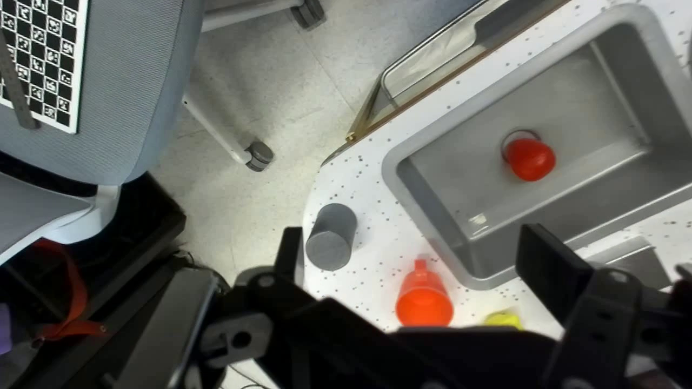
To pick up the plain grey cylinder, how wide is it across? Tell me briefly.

Around 39 millimeters across.

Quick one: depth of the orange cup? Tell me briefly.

I'd say 388 millimeters.

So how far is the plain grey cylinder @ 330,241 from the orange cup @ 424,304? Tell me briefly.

The distance is about 117 millimeters.

